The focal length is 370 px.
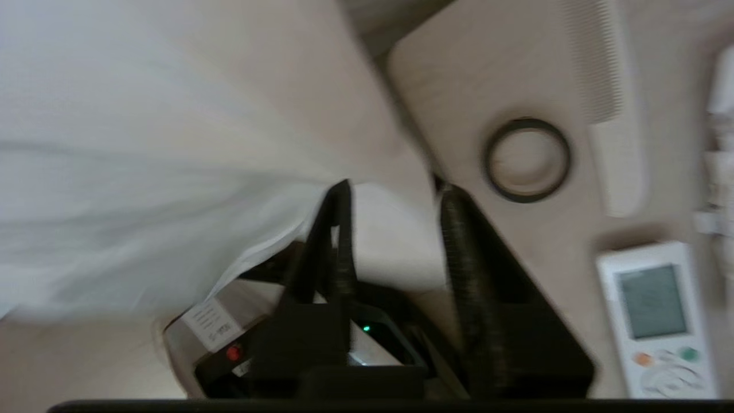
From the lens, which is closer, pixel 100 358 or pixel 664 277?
pixel 664 277

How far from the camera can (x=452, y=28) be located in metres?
0.255

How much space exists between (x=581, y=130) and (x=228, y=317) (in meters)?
0.679

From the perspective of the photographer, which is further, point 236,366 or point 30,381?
point 30,381

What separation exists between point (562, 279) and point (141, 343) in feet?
4.039

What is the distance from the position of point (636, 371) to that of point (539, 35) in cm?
27.7

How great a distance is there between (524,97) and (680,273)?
177 millimetres

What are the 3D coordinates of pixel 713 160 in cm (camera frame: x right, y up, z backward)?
(23.1, 3.2, -24.7)

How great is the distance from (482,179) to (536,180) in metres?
0.038

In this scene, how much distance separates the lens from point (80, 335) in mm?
1168

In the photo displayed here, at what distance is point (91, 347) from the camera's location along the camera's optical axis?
117.5 cm

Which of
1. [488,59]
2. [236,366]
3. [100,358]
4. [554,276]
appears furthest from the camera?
[100,358]

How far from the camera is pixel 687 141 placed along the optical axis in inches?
9.74

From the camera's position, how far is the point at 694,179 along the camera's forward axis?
9.99 inches

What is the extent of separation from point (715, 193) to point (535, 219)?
0.117 meters

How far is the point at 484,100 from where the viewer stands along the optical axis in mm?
264

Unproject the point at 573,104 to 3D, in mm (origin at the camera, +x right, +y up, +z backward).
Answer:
(140, 71, -254)

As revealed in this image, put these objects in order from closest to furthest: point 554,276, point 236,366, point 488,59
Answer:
point 488,59
point 554,276
point 236,366

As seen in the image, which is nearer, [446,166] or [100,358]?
[446,166]

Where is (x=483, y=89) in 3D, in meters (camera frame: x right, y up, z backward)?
(0.081, 0.084, -0.262)

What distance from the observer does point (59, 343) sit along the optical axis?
1203 millimetres

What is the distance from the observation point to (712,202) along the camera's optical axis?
25.7 centimetres

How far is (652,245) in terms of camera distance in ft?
0.894
